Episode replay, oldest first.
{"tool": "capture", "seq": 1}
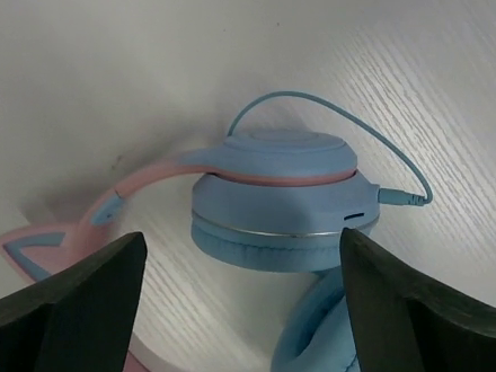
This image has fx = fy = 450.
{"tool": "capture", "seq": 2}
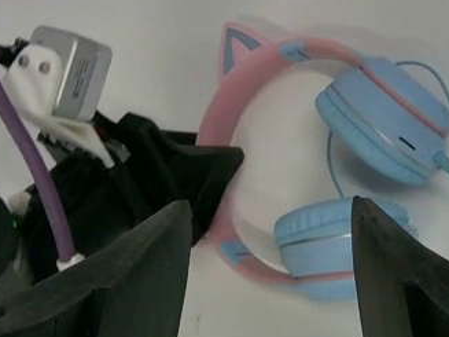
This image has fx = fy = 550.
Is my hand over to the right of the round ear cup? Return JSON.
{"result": false}

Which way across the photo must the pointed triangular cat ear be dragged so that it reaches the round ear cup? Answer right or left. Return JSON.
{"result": "right"}

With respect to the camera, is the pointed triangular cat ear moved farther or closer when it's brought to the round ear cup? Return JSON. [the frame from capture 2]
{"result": "closer"}

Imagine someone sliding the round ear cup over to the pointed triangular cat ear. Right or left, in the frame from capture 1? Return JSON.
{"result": "left"}

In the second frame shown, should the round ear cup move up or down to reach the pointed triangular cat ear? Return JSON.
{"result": "up"}

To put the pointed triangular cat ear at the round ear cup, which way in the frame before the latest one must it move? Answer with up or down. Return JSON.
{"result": "down"}

